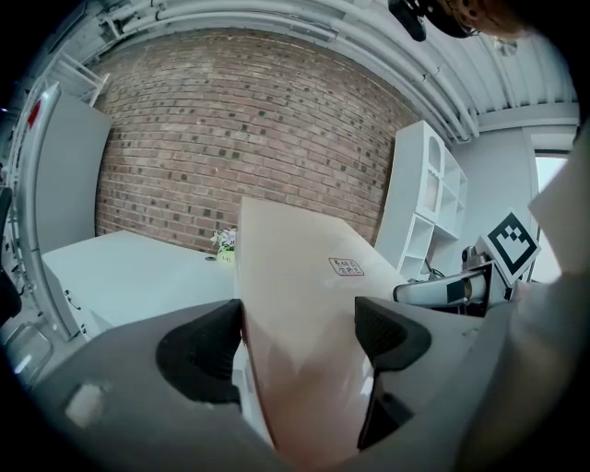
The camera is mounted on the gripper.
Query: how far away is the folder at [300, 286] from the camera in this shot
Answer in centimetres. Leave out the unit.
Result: 10.0
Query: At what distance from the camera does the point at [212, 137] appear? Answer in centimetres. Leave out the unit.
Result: 61.5
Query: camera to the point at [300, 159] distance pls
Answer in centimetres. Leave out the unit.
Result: 75.6
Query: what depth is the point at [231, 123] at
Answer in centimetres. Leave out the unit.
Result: 62.1
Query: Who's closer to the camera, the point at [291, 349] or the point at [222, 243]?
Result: point at [291, 349]
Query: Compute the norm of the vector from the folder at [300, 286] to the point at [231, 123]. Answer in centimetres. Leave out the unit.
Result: 92.5
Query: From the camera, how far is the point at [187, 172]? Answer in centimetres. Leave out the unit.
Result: 62.3
